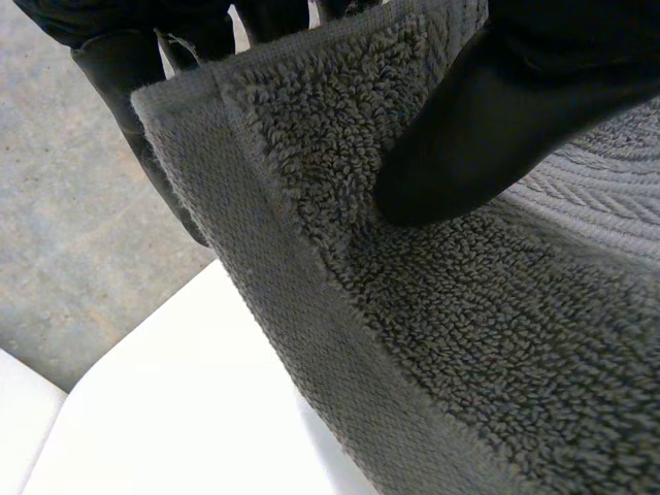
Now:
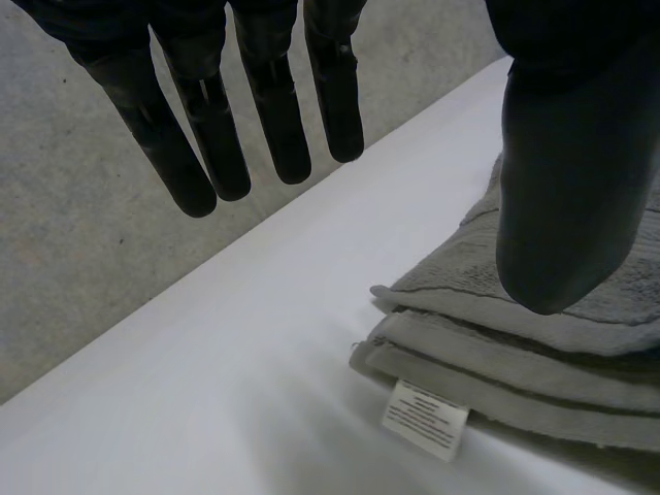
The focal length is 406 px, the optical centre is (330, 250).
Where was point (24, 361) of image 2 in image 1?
[142, 288]
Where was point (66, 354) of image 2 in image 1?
[183, 280]
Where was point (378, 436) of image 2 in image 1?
out of view
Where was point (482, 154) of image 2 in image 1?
out of view
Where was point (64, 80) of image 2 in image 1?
out of view
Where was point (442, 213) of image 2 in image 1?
out of view
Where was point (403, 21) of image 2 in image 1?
out of view
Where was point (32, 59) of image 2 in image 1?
out of view
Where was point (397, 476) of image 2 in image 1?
out of view
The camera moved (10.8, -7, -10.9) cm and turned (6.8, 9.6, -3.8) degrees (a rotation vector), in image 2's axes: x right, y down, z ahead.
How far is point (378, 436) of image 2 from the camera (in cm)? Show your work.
In image 1: out of view, so can't triangulate
Estimated depth ≈ 23.0 cm
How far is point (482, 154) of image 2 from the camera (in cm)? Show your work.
In image 1: out of view, so can't triangulate
Estimated depth ≈ 49.6 cm
